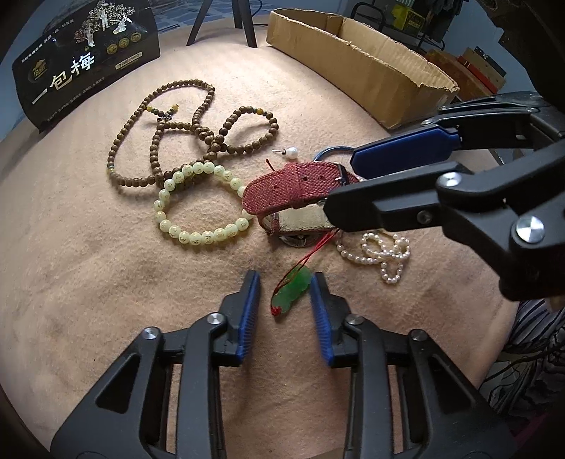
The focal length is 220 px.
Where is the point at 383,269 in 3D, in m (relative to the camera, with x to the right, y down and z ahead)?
(0.067, 0.031, 0.131)

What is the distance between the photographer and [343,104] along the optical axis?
0.661 ft

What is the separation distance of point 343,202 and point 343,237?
0.226ft

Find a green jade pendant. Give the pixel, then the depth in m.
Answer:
(292,291), 0.120 m

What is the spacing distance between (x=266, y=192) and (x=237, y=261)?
0.163ft

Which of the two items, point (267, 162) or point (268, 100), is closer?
point (267, 162)

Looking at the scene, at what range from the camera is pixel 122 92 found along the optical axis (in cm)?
18.3

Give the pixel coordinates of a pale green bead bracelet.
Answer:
(197, 208)

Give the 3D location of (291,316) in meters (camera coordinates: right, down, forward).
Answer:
(0.005, 0.053, 0.115)

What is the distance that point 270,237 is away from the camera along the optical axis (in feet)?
0.435

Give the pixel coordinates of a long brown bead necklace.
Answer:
(178,126)

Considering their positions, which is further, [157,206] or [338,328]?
[157,206]

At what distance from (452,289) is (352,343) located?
0.132 metres

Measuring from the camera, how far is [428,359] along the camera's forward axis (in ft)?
0.171

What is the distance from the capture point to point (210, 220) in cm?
13.1

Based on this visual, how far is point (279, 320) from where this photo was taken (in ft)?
0.371

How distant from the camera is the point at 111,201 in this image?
126mm

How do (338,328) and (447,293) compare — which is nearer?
(338,328)

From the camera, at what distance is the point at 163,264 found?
11.6cm
